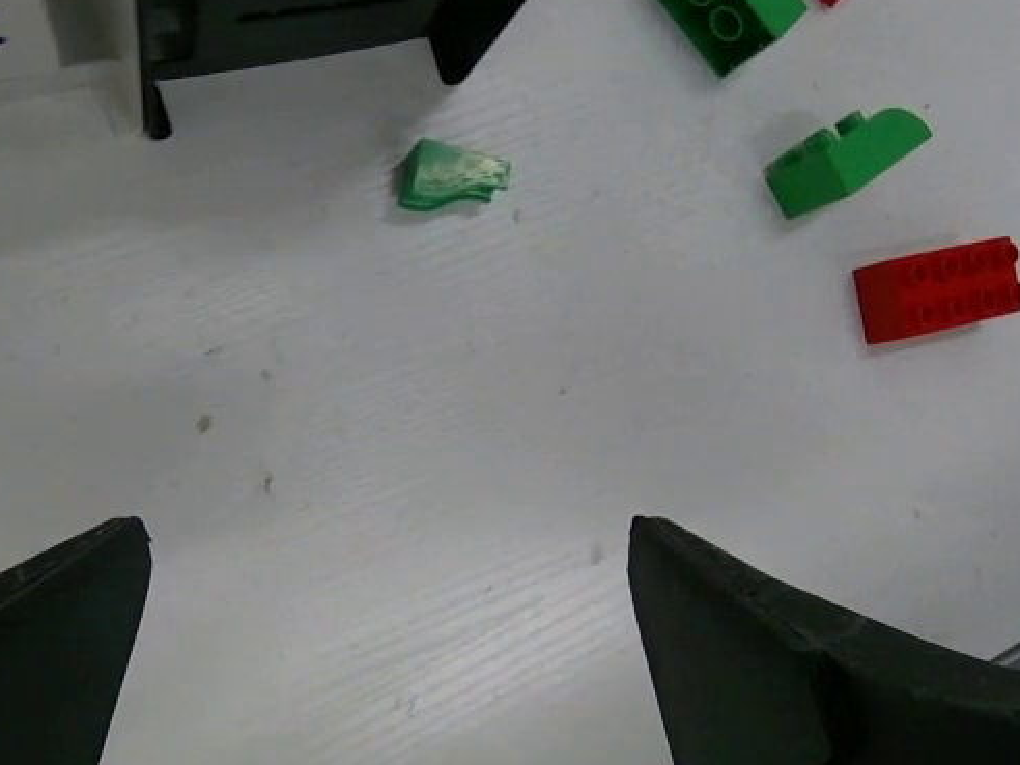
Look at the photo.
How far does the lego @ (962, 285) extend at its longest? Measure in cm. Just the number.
6.5

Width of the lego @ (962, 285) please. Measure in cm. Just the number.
3.1

